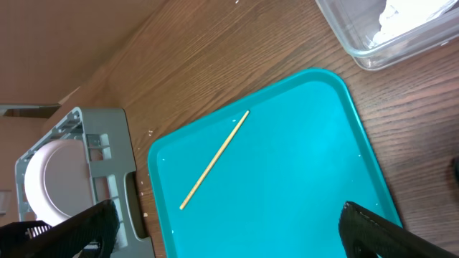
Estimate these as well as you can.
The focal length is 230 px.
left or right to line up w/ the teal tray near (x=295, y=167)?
right
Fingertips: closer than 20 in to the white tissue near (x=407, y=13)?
yes
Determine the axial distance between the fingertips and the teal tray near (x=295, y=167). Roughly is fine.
~8 in
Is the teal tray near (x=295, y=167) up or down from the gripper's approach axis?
down
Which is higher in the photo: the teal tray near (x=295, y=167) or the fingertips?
the teal tray near (x=295, y=167)
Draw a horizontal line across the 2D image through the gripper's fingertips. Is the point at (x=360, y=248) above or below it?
below
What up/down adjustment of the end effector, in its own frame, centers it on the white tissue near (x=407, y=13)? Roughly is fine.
up: 3 in
